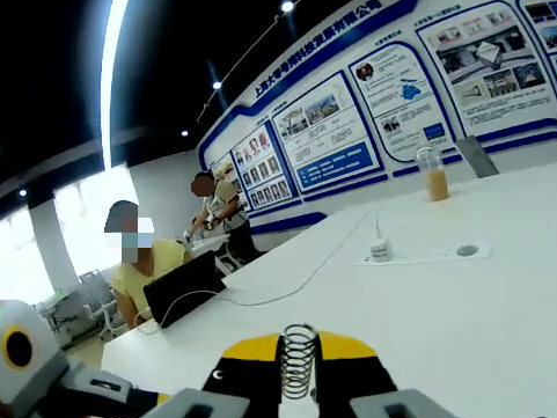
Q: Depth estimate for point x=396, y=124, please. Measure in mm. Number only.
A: 1886
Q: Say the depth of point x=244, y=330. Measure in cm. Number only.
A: 38.5
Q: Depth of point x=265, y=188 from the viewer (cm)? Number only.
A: 358.6
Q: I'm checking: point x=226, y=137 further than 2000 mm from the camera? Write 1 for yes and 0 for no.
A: 1
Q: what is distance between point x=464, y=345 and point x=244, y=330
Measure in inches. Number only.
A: 13.4
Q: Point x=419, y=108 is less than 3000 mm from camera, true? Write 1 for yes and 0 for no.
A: 1
